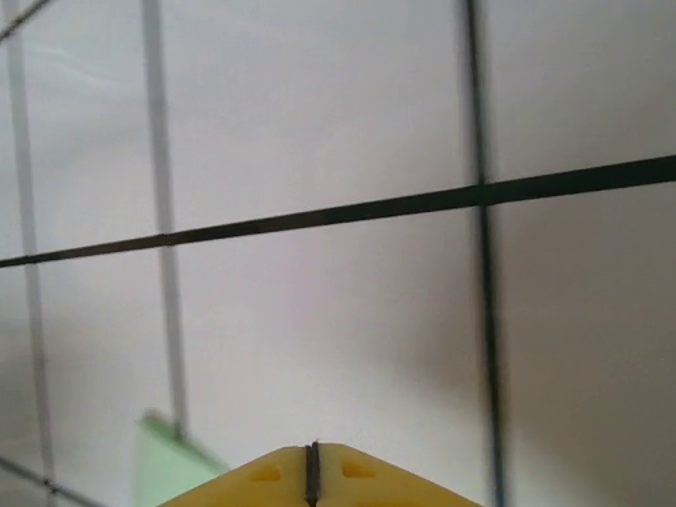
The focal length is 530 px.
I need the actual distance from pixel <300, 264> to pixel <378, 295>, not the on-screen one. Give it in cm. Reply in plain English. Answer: Measured point to point, pixel <300, 264> and pixel <378, 295> are 2.3 centimeters apart.
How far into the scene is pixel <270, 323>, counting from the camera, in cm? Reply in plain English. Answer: From where the picture was taken, pixel <270, 323> is about 13.5 centimeters away.
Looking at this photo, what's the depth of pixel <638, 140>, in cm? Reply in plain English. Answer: The camera sees pixel <638, 140> at a depth of 8.7 centimeters.
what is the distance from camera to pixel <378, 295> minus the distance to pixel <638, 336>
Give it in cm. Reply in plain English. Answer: From the viewpoint, pixel <378, 295> is farther than pixel <638, 336> by approximately 2.9 centimeters.
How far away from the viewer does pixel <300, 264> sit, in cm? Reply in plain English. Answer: The distance between the camera and pixel <300, 264> comes out to 12.9 centimeters.
